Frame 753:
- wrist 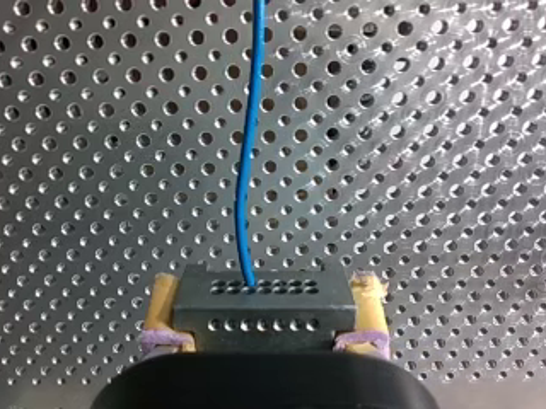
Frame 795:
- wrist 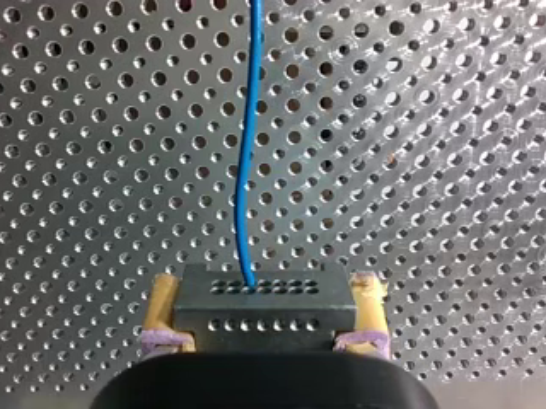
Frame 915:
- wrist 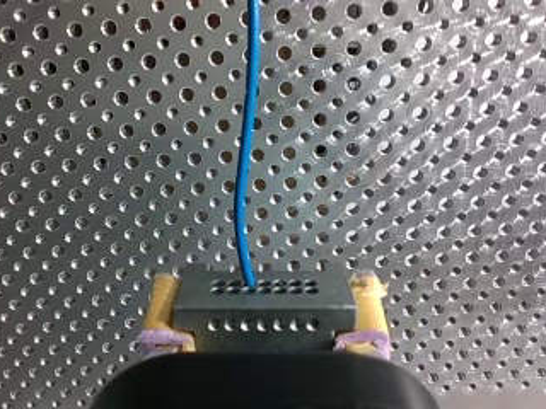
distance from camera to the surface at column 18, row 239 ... 34.3 cm
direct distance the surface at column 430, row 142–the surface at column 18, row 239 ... 27.7 cm
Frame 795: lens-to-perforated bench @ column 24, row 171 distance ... 32.9 cm
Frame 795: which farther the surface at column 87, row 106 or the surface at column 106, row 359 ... The surface at column 106, row 359
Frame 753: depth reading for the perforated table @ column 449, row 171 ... 32.9 cm
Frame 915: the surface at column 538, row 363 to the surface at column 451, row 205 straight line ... 14.6 cm
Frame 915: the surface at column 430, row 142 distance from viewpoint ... 32.1 cm
